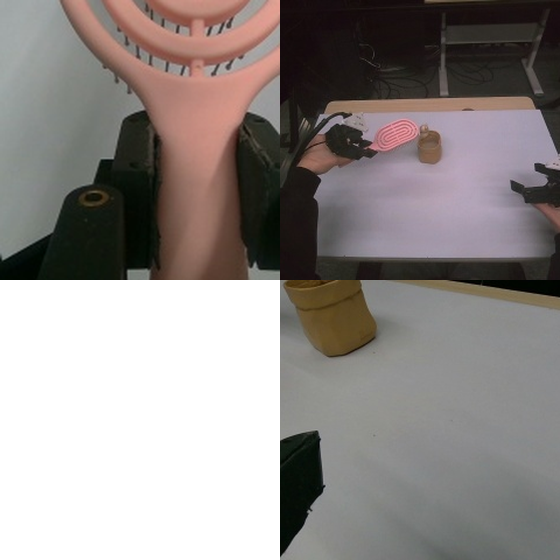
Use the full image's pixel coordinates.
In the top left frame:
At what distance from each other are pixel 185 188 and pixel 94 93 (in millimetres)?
181

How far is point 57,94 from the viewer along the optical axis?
25.3 centimetres

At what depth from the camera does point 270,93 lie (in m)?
0.225

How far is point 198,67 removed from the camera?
0.260 ft

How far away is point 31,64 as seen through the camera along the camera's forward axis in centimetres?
26.2

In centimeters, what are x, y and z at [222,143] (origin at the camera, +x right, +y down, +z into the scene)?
(1.7, 0.1, 7.6)

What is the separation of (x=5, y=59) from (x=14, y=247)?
0.131 m

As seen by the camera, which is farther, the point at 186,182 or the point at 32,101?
the point at 32,101

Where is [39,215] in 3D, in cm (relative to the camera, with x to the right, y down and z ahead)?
(-6.3, 4.7, 23.6)

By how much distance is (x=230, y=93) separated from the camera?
77 millimetres

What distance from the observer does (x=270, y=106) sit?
22.3 centimetres

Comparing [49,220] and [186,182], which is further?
[49,220]

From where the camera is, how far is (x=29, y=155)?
0.809 ft

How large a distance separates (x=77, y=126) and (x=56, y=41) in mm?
68

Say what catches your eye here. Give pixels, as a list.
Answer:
- hairbrush (200, 24)

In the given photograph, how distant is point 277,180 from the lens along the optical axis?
62mm

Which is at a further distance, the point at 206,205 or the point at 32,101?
the point at 32,101

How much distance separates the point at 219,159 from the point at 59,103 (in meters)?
0.191
